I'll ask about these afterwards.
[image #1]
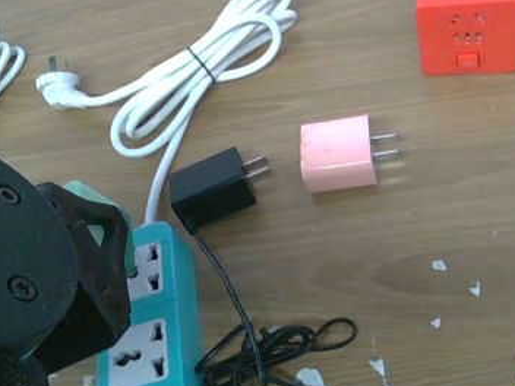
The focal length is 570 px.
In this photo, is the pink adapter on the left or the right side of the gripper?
right
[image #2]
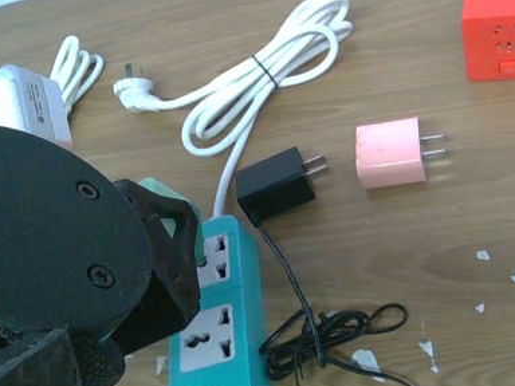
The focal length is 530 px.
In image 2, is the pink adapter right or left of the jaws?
right
